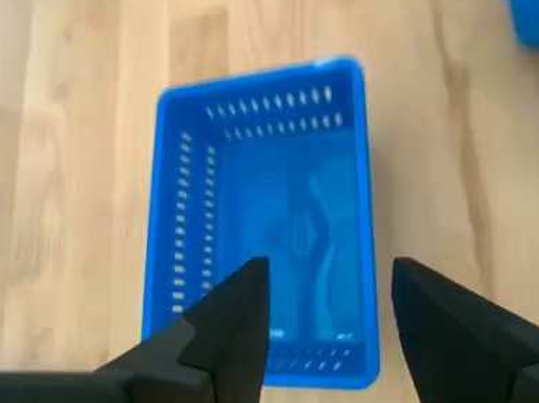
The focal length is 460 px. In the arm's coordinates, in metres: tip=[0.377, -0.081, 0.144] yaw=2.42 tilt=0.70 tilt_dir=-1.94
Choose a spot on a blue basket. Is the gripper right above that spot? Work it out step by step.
Blue basket: pixel (261, 144)
Where the gripper would land: (374, 307)
Gap right in the image: about -0.071 m
Gap up in the image: about 0.105 m
Image right, in the arm's axes = (cos(yaw), sin(yaw)) = (cos(2.42), sin(2.42)) = (-0.751, 0.661)
Image up, in the arm's axes = (-sin(yaw), cos(yaw)) = (-0.661, -0.751)
Move = gap right * image right + gap up * image up = -0.071 * (-0.751, 0.661) + 0.105 * (-0.661, -0.751) = (-0.016, -0.126) m
Target = tip + move = (0.377, -0.081) + (-0.016, -0.126) = (0.361, -0.207) m
Distance to move = sqrt((-0.016)^2 + (-0.126)^2) = 0.127 m
Lined up (within 0.02 m)? 0.127 >= 0.02, so no
